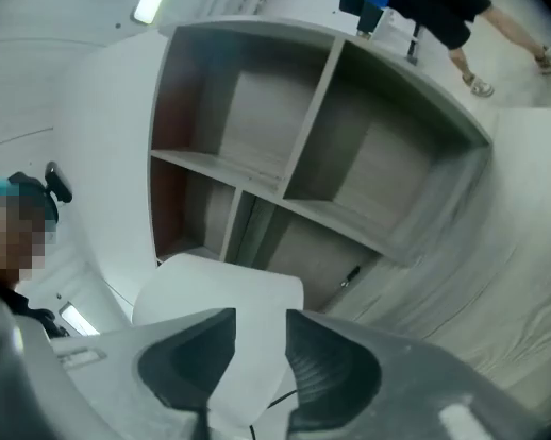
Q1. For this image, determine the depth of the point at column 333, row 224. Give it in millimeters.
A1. approx. 245 mm

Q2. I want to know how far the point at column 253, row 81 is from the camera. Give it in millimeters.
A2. approx. 289 mm

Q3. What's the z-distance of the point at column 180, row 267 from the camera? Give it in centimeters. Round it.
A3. approx. 16 cm

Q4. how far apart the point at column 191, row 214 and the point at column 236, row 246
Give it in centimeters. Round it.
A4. approx. 19 cm

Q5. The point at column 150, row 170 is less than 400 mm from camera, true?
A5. yep

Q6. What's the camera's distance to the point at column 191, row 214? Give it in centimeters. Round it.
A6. approx. 46 cm

